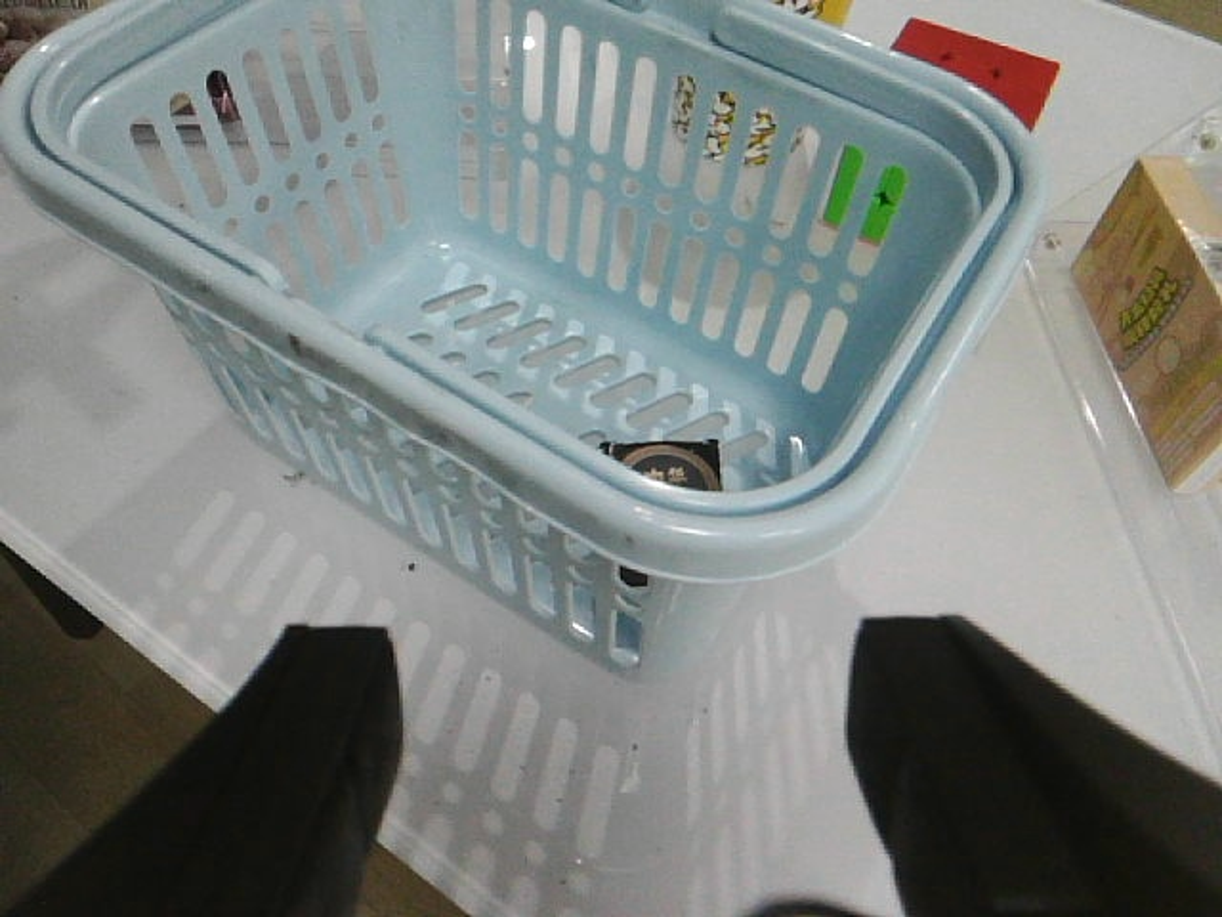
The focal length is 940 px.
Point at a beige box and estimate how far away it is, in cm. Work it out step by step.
Location: (1148, 262)
Endpoints: (1147, 157), (1147, 436)
Size in the image = 436 − 157 = 279 px
Real size ≈ 14.4 cm
Distance from the camera = focal length × real size / size in the image = 940 × 14.4 / 279 = 48.5 cm
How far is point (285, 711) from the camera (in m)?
0.094
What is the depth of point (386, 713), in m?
0.106
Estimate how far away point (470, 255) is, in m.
0.525
